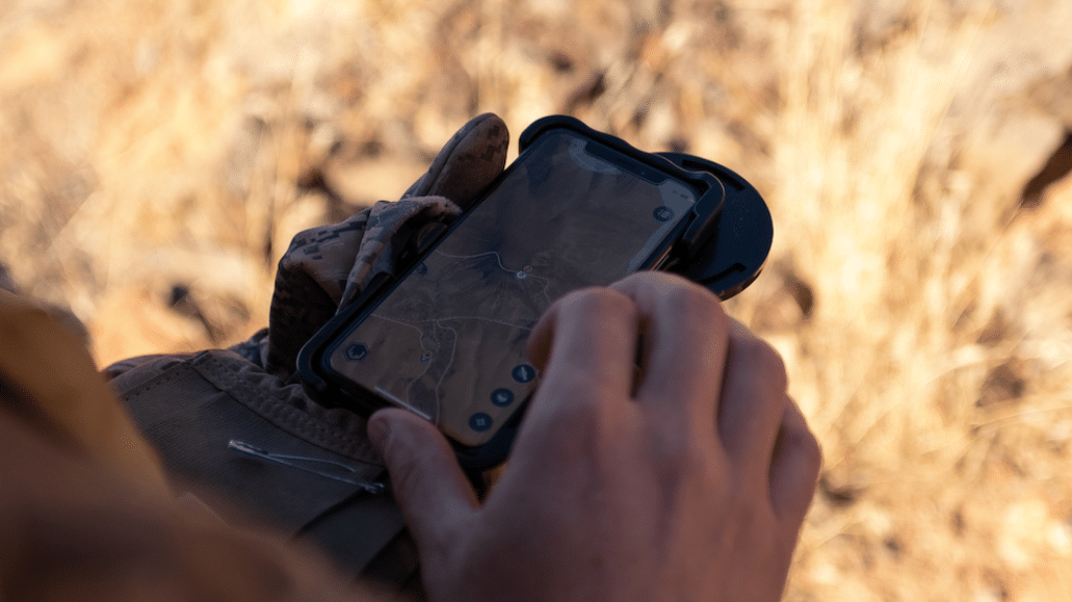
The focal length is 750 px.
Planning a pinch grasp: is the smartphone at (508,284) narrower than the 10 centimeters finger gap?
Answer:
Yes
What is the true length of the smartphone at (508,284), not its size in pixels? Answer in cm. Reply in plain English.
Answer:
It's 16.5 centimeters long.
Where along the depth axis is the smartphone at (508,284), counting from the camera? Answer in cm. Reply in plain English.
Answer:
The smartphone at (508,284) sits about 29.1 centimeters away.
